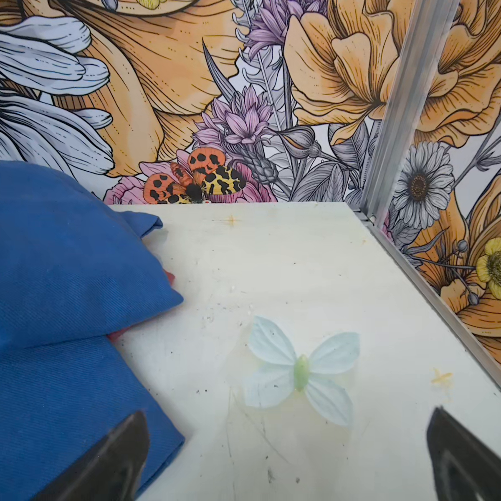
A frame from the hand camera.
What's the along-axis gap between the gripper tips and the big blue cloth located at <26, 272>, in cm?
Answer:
That'd be 10.4 cm.
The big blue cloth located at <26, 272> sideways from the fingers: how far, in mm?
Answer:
About 172 mm to the left.
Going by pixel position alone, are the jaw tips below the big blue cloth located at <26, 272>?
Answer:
Yes.
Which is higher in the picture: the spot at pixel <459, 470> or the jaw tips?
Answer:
The jaw tips are higher in the picture.
